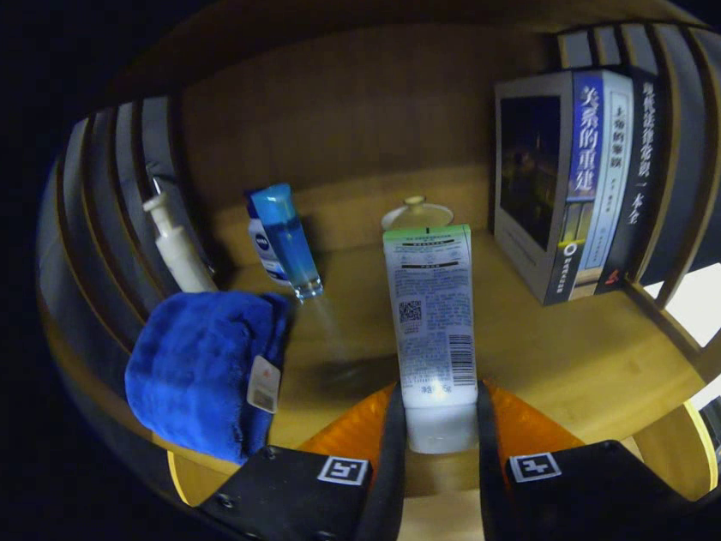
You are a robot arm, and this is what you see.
**Quick one: depth of the wooden countertop seen at x=571, y=358 in m? A rough figure will do.**
About 0.18 m.

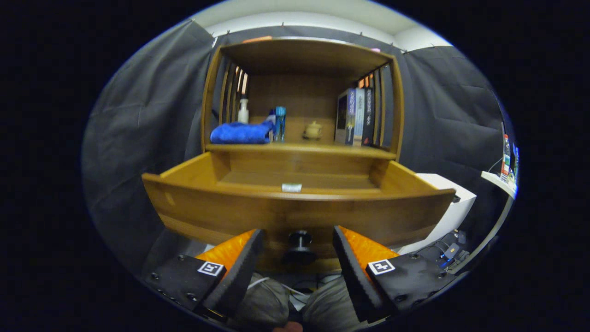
**Quick one: depth of the small teapot seen at x=313, y=130 in m? A rough figure will do.**
About 0.62 m.

